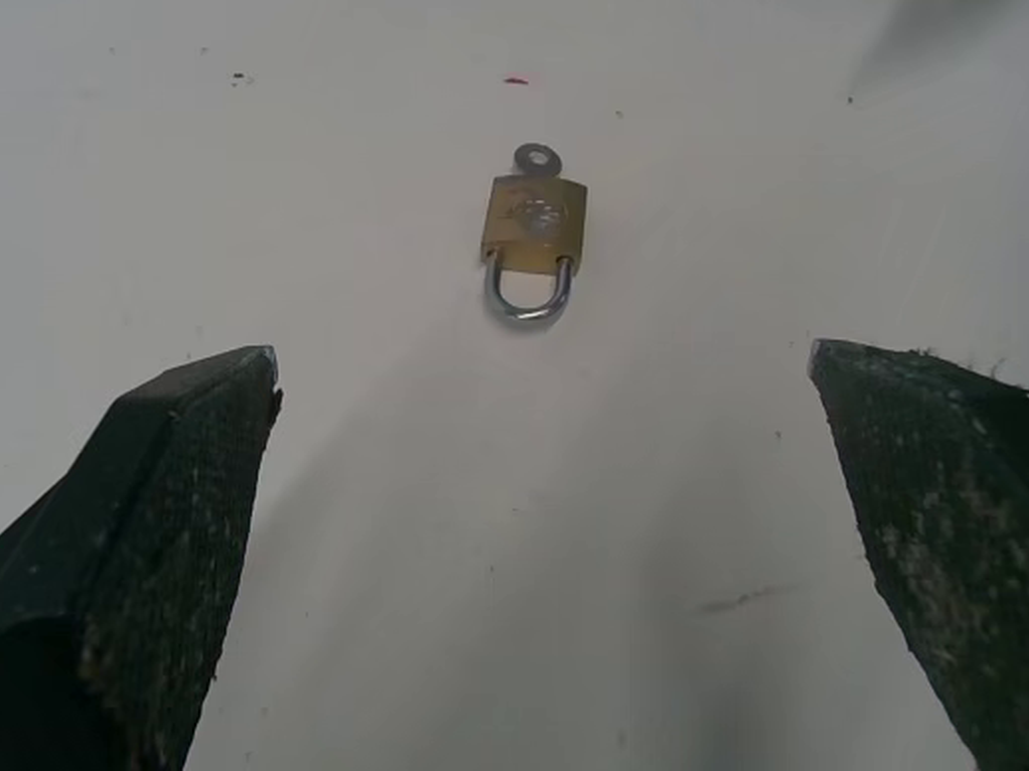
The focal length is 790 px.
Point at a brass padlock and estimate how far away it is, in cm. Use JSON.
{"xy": [535, 215], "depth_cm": 17.4}
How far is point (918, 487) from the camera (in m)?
0.078
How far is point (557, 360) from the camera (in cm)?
16.4
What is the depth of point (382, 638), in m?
0.131
